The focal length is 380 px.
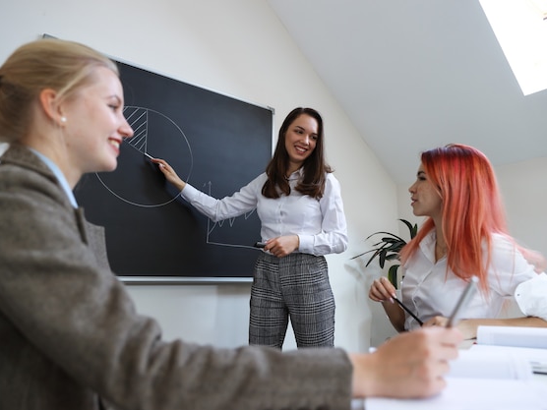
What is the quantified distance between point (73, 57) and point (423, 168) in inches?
48.0

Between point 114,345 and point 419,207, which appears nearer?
point 114,345

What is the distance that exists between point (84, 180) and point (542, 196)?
254cm

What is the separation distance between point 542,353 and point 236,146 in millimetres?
1619

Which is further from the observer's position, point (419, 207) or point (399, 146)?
point (399, 146)

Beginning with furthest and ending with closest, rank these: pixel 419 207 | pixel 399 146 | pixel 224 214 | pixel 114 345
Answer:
pixel 399 146, pixel 224 214, pixel 419 207, pixel 114 345

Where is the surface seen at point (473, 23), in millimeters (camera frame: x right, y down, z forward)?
(1108, -1008, 2103)

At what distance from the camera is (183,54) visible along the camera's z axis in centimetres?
200

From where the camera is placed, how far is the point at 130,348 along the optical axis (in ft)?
1.36

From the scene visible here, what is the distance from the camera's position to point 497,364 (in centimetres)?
60

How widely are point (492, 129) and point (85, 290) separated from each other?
263cm

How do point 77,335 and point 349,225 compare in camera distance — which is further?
point 349,225

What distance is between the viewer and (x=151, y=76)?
1.78 m

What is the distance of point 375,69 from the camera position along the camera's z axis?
2524mm

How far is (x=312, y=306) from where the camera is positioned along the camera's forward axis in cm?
159

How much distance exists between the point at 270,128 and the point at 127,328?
1.94 metres

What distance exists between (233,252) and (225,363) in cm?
155

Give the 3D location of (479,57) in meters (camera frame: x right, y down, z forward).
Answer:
(1.20, -0.86, 2.21)

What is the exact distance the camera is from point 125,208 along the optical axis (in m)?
1.62

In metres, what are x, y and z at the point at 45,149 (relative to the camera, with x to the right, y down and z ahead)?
(-0.41, -0.10, 0.68)

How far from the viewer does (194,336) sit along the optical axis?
5.87 feet

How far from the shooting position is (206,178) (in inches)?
75.2

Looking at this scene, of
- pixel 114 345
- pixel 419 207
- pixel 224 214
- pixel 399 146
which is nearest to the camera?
pixel 114 345
